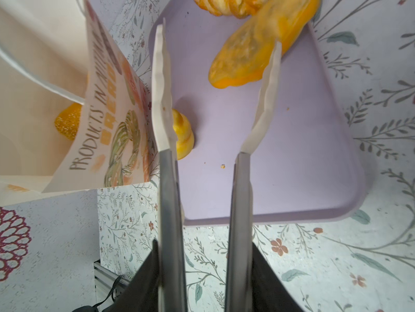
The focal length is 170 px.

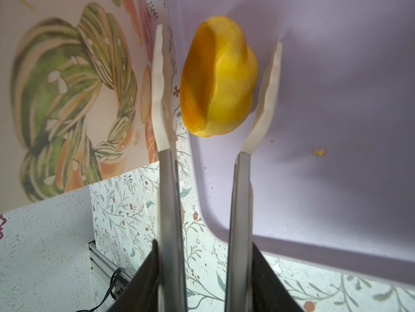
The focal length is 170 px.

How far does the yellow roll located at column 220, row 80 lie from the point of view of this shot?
~0.104 meters.
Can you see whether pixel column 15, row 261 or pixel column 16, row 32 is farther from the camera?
Pixel column 15, row 261.
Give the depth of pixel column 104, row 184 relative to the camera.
~0.419 meters.
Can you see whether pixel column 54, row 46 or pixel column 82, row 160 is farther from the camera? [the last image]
Pixel column 82, row 160.
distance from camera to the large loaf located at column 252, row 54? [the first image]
~0.179 meters.
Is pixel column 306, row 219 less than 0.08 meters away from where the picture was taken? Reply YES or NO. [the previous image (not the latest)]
NO.
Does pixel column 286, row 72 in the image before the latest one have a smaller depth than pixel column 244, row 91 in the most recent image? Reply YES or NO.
NO.
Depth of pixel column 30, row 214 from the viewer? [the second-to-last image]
~0.542 meters.
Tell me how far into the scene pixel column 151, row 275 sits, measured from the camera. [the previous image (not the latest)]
~0.070 meters.
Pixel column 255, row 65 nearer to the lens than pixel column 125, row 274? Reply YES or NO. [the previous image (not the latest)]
YES.
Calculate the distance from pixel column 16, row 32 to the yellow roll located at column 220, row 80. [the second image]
~0.099 meters.
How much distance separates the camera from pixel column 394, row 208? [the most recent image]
~0.105 meters.
